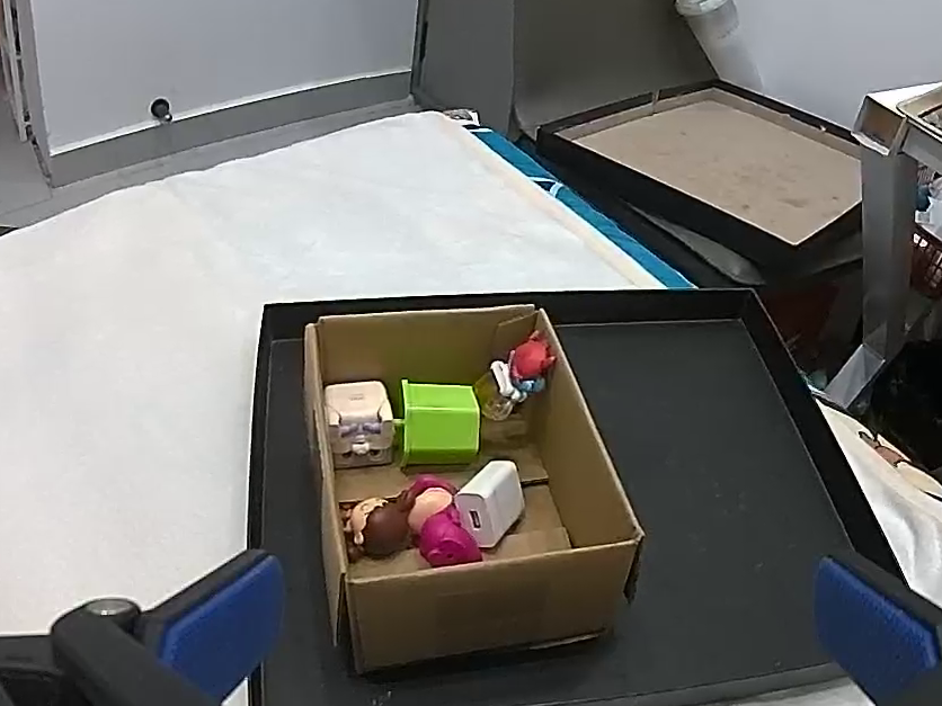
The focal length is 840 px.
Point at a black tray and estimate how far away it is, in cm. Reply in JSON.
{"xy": [738, 480], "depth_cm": 60.9}
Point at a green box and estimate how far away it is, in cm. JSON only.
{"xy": [437, 428], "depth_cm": 53.6}
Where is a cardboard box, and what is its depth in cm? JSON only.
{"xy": [557, 581], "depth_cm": 42.0}
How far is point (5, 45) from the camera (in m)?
1.561
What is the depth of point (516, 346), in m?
0.570
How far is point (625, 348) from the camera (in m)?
0.697
